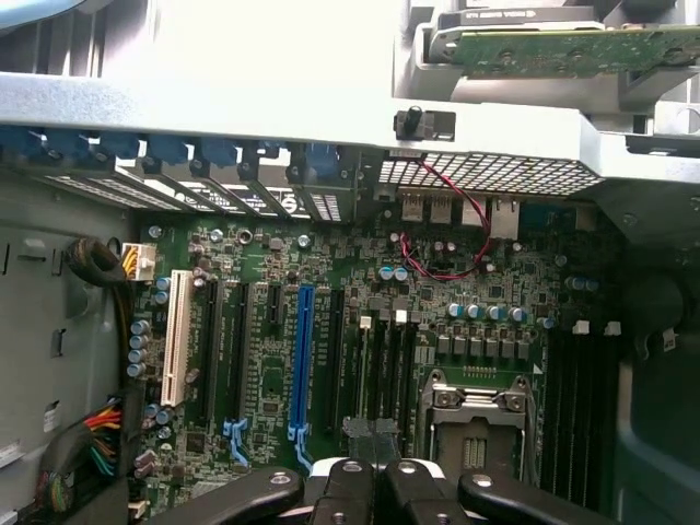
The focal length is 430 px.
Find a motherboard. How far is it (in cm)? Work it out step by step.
Pixel: (288, 338)
Endpoints: (132, 365), (547, 352)
Size in pixels = √((547 - 132)² + (365 - 352)²) = 415 px
Physical size ≈ 27.1 cm
Distance = focal length × physical size / size in pixels = 430 × 27.1 / 415 = 28.1 cm
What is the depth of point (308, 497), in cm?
8.8
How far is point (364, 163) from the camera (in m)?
0.210
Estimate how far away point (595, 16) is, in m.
0.229
